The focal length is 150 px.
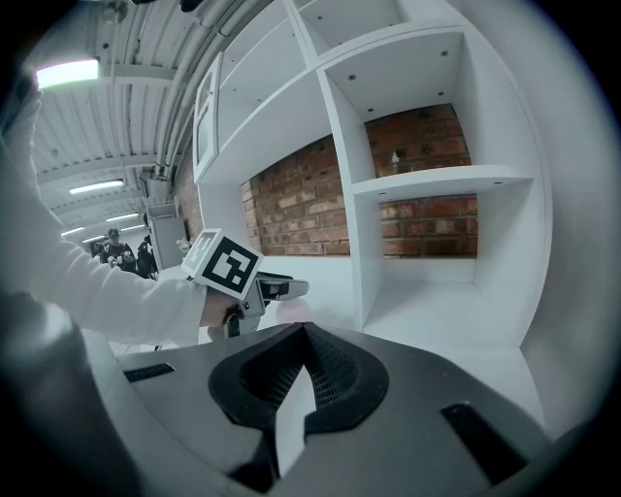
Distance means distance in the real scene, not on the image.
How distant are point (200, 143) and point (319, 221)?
0.66 meters

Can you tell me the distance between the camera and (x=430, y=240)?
14.80 inches

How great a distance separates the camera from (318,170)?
0.54 m

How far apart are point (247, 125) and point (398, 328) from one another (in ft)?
1.89

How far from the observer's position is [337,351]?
6.9 centimetres

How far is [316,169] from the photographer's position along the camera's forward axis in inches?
21.37

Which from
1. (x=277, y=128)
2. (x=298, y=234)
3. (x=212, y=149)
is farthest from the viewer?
(x=298, y=234)

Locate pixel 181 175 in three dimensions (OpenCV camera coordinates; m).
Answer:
(-2.166, -1.269, 1.870)

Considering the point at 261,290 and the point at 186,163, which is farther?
the point at 186,163

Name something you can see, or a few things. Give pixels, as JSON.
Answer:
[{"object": "distant people", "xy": [121, 249]}]

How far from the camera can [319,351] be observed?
0.08 metres

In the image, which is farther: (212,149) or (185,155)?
(185,155)

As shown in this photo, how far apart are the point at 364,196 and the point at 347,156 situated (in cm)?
7.2

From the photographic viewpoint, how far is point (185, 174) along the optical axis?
169.4 cm

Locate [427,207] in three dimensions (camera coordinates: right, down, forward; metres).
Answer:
(0.356, -0.128, 0.362)

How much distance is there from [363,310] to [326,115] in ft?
1.57

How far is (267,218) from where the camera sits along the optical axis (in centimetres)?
78.7

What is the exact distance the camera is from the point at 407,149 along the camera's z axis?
0.35 metres
